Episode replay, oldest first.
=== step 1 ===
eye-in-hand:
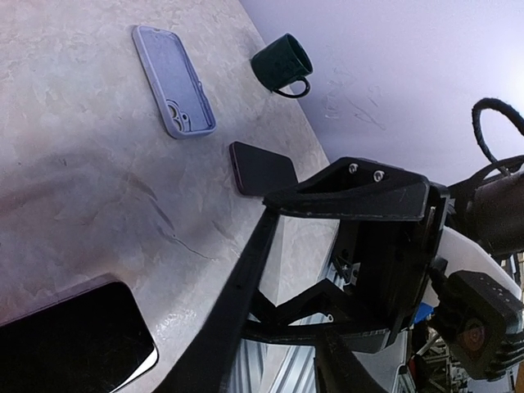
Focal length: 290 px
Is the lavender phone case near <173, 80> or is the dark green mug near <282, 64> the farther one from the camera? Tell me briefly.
The farther one is the dark green mug.
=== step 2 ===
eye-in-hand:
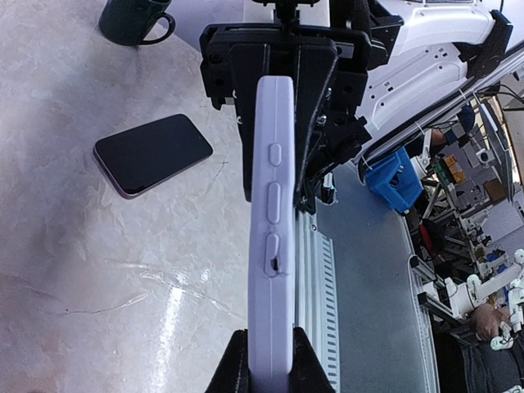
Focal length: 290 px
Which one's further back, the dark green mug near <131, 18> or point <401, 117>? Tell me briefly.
It's point <401, 117>.
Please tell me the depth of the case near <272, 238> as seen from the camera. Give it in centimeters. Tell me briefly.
That's 7.3 centimeters.
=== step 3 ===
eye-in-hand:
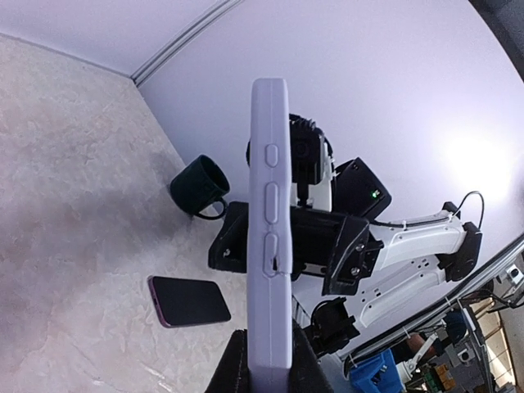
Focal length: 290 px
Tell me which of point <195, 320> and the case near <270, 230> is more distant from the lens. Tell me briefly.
Point <195, 320> is further away.
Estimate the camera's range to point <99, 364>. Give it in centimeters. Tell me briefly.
Around 20.7 centimeters.
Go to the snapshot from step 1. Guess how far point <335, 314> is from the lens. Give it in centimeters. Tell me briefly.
Point <335, 314> sits about 17.8 centimeters away.
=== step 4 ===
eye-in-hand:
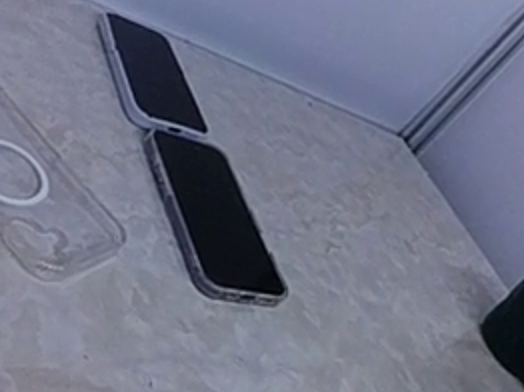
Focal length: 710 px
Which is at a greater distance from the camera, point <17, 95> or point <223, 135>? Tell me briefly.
Point <223, 135> is farther.
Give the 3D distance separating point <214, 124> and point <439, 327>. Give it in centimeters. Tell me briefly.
About 26.6 centimeters, straight-line.
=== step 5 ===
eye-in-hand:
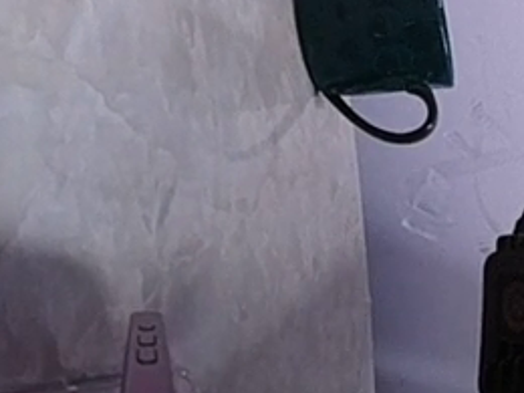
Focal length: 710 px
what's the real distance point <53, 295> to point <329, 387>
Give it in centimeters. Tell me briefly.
Just about 28.8 centimeters.
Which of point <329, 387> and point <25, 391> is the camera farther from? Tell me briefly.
point <329, 387>
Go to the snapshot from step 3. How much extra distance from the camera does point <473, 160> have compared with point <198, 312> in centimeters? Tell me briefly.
Depth difference is 24.0 centimeters.
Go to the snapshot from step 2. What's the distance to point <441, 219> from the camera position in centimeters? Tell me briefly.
Roughly 306.8 centimeters.
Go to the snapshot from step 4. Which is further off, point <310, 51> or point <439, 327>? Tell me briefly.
Point <310, 51> is deeper.
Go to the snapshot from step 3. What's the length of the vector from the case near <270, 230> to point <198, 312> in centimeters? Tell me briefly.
Just about 35.3 centimeters.
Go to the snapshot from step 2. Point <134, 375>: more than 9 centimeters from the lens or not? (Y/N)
Y
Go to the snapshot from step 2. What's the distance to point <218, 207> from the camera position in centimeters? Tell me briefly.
Roughly 33.9 centimeters from the viewpoint.
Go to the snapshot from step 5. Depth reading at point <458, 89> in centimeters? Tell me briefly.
61.0 centimeters or so.
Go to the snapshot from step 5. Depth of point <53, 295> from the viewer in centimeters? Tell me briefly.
Around 16.1 centimeters.
